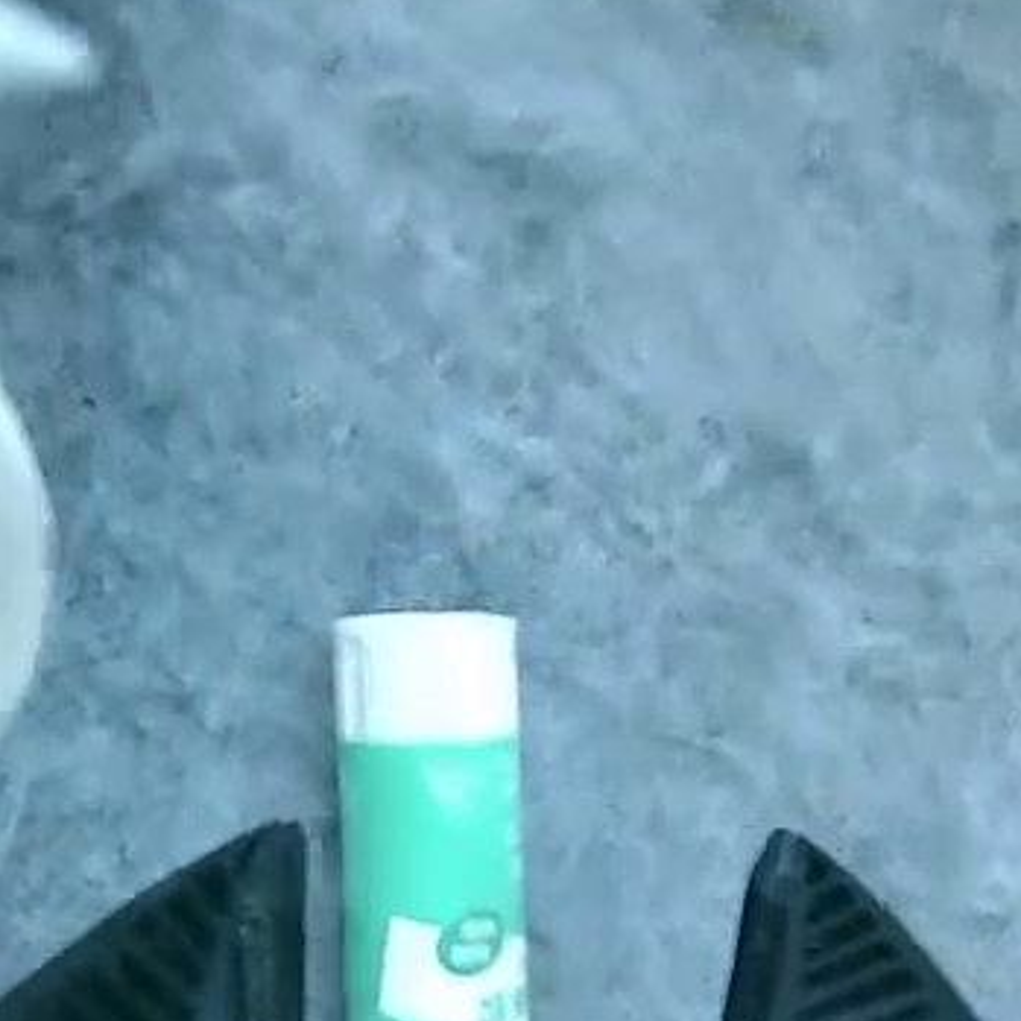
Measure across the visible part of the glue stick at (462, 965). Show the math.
Real size ≈ 1.9 cm
Edge pixels: (347, 969), (525, 963)
Apparent size = √((525 - 347)² + (969 - 963)²) = 178 px
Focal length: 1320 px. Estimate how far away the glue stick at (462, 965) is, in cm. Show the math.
Depth = focal length · real size / apparent size = 1320 · 1.9 / 178 = 14.1 cm
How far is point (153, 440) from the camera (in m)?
0.152
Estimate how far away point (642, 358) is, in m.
0.156
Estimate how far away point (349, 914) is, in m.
0.140
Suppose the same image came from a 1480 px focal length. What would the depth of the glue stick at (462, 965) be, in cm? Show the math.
Depth = focal length · real size / apparent size = 1480 · 1.9 / 178 = 15.8 cm
